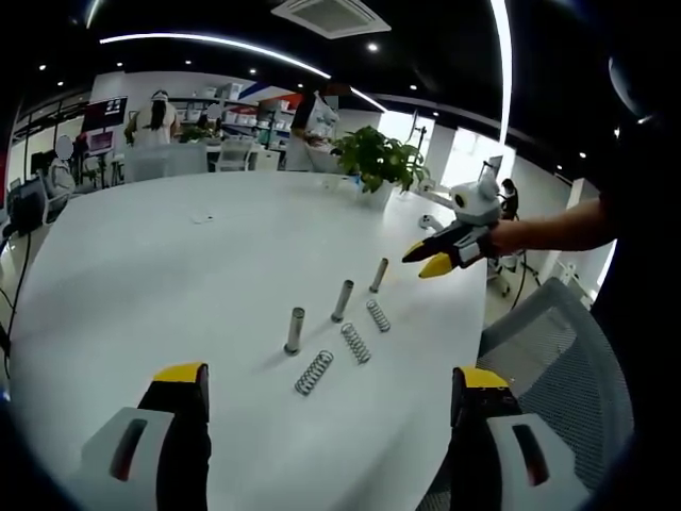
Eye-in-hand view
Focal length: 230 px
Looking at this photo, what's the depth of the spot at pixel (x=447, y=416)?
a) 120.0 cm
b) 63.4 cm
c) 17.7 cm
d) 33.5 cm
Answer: c)
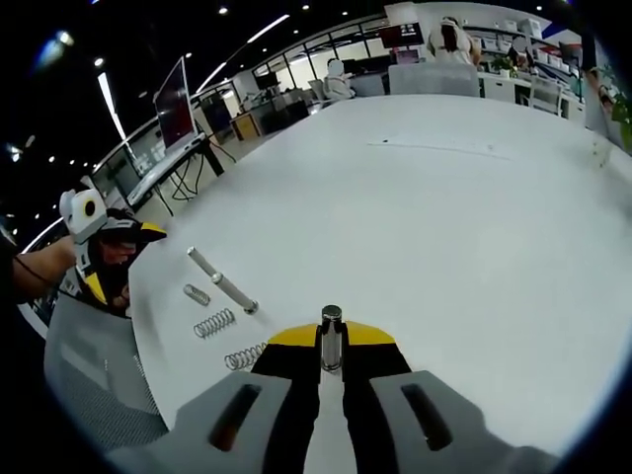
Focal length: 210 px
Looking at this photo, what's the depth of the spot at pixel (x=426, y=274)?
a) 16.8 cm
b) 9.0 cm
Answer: a)
